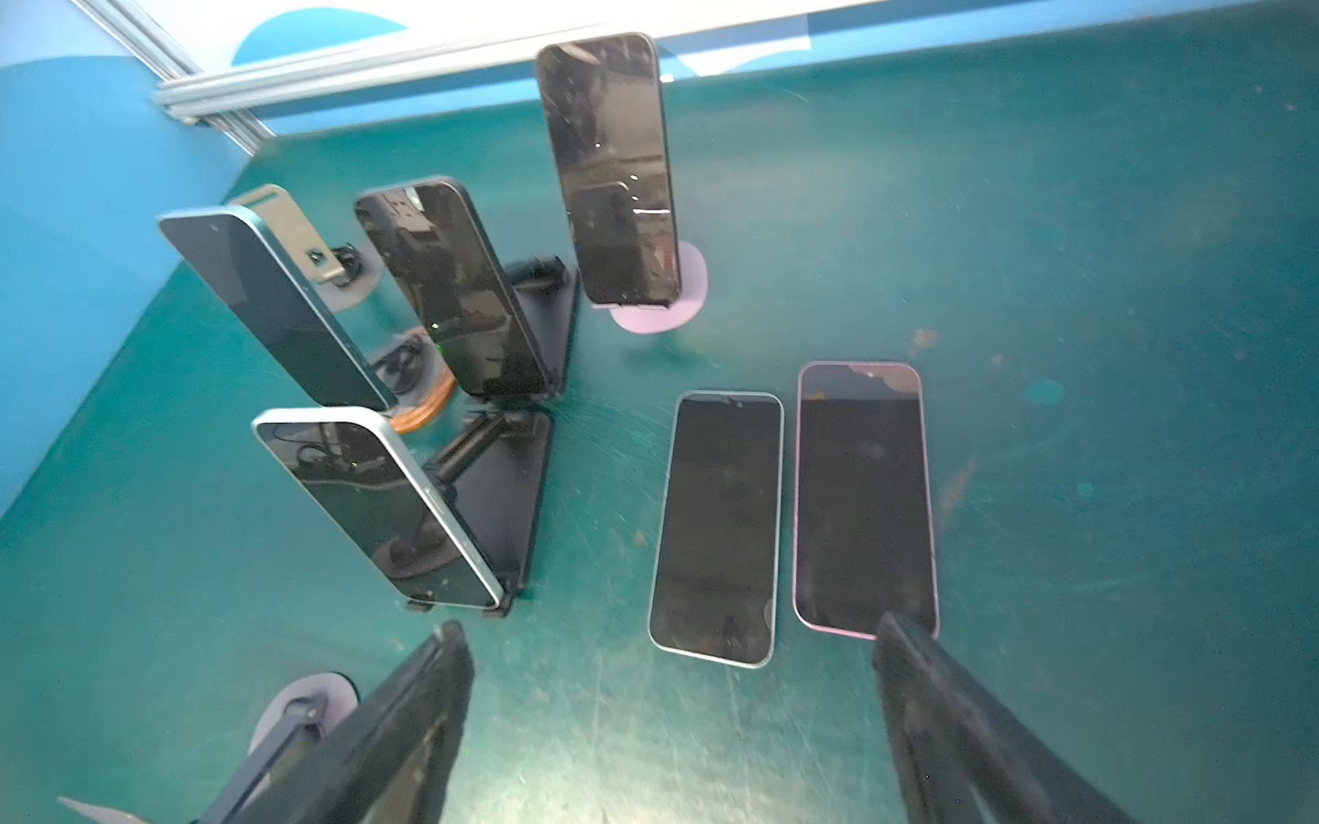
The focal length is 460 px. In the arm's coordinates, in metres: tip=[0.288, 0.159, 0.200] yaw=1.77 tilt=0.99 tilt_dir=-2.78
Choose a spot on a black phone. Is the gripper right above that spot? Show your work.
Black phone: at (716, 559)
Spot straight below the gripper: (741, 646)
Error right in the image: about -0.011 m
Error up in the image: about 0.043 m
Image right, in the arm's axes = (cos(yaw), sin(yaw)) = (cos(1.77), sin(1.77)) = (-0.198, 0.980)
Image up, in the arm's axes = (-sin(yaw), cos(yaw)) = (-0.980, -0.198)
Move = error right * image right + error up * image up = -0.011 * (-0.198, 0.980) + 0.043 * (-0.980, -0.198) = (-0.040, -0.019) m
New position = tip + move = (0.288, 0.159) + (-0.040, -0.019) = (0.248, 0.140) m
Length of the move = sqrt((-0.040)^2 + (-0.019)^2) = 0.044 m
Lined up (within 0.02 m)? 0.044 >= 0.02, so no
